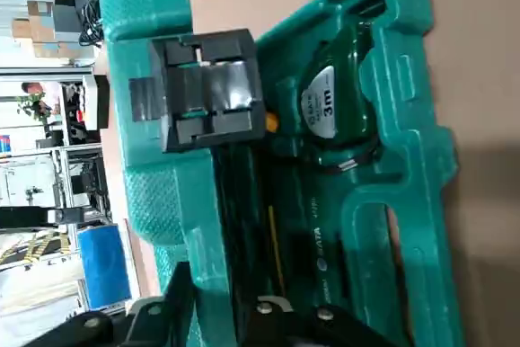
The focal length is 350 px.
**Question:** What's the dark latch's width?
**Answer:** 5.0 centimetres

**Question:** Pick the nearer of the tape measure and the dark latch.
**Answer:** The dark latch

